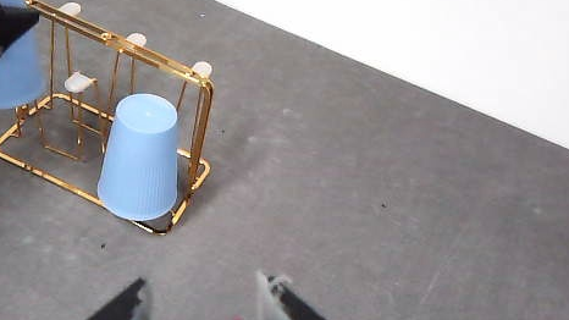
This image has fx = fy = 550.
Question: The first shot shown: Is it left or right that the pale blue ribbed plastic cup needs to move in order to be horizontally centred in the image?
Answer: right

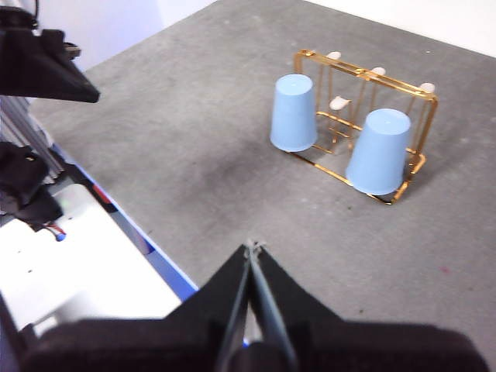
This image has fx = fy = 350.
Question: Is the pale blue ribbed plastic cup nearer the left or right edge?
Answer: right

